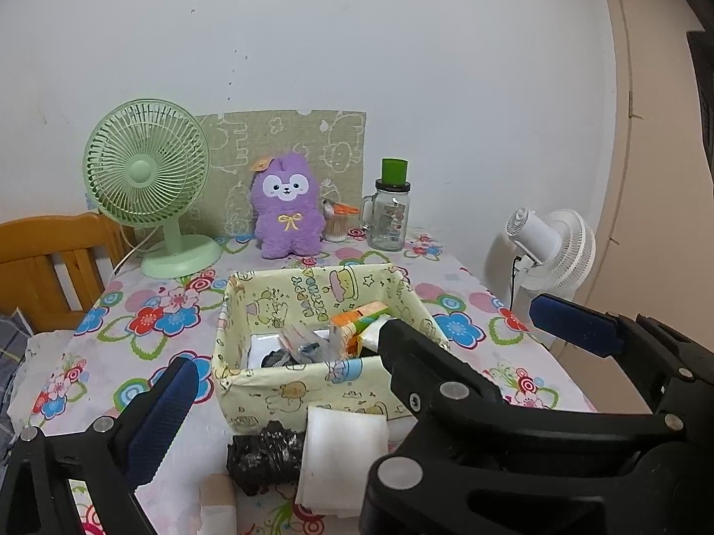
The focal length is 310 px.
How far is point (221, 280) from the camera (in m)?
0.52
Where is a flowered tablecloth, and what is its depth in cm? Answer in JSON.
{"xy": [128, 335], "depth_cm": 37.8}
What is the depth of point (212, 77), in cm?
52.1
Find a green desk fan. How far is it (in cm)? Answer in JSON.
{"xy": [150, 176], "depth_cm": 39.4}
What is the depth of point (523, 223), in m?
0.65
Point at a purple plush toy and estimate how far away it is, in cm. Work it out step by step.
Pixel: (287, 208)
Edge pixels: (253, 211), (322, 201)
Apparent span = sqrt((322 - 253)^2 + (211 - 201)^2) = 70 px
Real span ≈ 14.0 cm
Distance = focal length * real span / apparent span = 310 * 14.0 / 70 = 62.0 cm
